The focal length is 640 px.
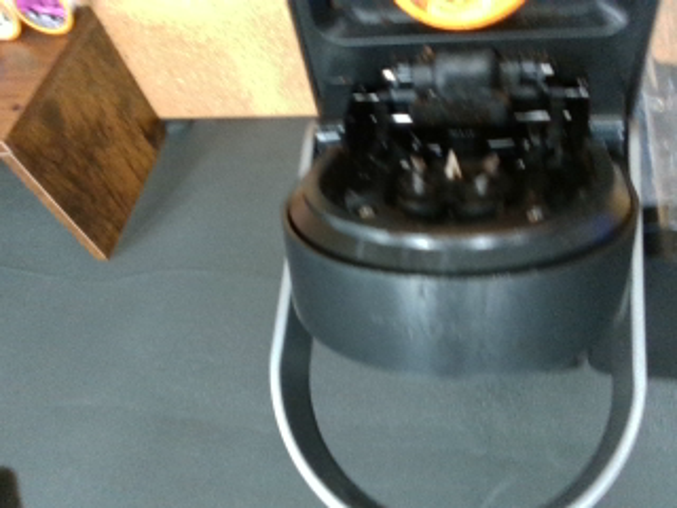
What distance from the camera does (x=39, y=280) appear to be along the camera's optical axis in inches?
23.57

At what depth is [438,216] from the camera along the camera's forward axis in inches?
7.54

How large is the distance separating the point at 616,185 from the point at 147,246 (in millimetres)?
488

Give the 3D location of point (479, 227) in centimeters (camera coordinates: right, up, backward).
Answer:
(3.3, 0.6, -16.3)

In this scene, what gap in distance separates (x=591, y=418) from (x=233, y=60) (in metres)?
0.433

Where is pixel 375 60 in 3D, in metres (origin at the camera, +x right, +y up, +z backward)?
(0.009, 0.070, -0.237)

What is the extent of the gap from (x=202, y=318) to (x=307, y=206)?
14.28 inches

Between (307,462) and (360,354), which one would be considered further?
(307,462)

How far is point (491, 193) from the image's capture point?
190 mm

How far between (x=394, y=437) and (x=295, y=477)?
0.241 feet

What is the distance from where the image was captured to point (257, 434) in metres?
0.466

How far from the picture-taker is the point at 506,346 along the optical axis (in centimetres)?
16.4

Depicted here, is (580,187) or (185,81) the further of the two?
(185,81)

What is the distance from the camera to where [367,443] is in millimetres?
449

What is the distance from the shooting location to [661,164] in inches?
11.43

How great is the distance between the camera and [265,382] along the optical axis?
0.488 m

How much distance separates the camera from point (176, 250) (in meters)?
0.582

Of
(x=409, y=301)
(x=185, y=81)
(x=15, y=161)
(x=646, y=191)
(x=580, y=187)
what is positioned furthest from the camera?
(x=185, y=81)

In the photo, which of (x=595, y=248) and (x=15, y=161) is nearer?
(x=595, y=248)

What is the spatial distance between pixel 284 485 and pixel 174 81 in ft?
1.333

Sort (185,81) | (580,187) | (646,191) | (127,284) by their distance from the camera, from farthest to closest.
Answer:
(185,81) > (127,284) > (646,191) > (580,187)

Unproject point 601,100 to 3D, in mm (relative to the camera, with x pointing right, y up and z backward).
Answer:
(86, 52, -221)

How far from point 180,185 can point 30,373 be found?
0.706 ft
